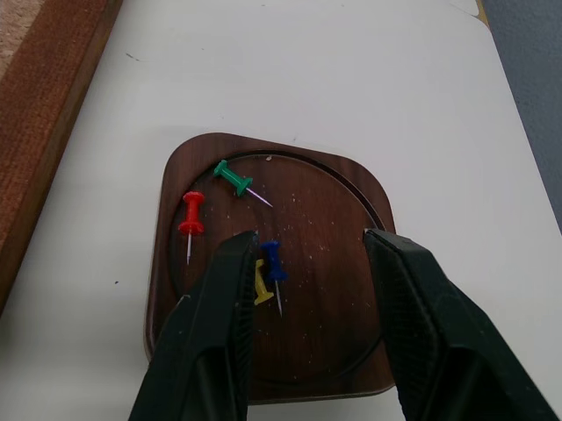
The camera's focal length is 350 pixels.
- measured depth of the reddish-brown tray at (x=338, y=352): 4.4 inches
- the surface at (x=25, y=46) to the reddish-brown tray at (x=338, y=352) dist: 5.6 inches
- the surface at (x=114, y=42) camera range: 5.5 inches
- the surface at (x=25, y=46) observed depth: 4.4 inches
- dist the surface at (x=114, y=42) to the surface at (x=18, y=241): 3.6 inches
